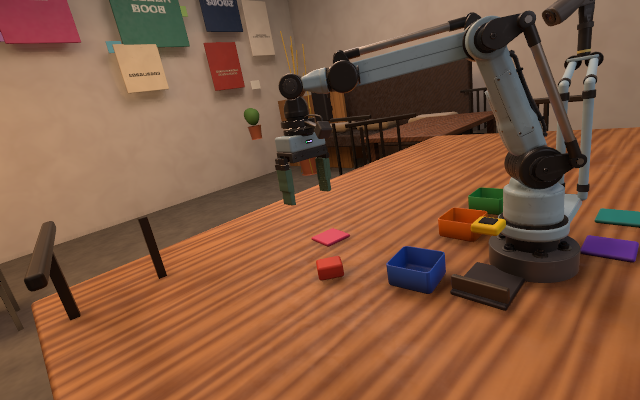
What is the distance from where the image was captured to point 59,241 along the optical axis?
4.164 meters

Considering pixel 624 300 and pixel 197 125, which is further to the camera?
pixel 197 125

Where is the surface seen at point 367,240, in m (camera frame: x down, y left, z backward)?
(0.114, -0.133, -0.937)

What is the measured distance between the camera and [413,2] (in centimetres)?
459.9

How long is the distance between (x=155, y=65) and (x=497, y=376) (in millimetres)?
5250

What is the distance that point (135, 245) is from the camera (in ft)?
11.880

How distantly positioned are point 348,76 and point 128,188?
4869 mm

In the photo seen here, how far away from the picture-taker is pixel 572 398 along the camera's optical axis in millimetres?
410

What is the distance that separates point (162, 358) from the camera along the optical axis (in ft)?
1.993

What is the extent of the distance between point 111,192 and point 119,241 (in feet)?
3.316

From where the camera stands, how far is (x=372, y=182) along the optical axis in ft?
4.938

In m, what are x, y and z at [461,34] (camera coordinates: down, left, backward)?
(-0.294, -0.251, -0.592)

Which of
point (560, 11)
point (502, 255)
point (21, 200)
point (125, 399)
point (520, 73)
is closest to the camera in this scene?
point (125, 399)

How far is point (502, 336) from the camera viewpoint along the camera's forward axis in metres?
0.523

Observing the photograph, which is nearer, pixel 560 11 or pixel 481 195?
pixel 560 11

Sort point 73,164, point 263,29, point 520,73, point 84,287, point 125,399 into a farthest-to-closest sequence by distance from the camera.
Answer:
point 263,29 → point 73,164 → point 84,287 → point 520,73 → point 125,399

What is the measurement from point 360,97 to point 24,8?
163.45 inches

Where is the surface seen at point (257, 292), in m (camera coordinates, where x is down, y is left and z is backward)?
(0.214, 0.144, -0.770)

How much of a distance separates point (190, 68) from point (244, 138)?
4.467ft

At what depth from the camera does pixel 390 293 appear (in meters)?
0.680

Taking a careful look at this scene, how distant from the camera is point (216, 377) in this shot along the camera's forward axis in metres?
0.541

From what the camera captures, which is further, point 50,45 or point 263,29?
point 263,29

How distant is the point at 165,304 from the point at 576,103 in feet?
14.909
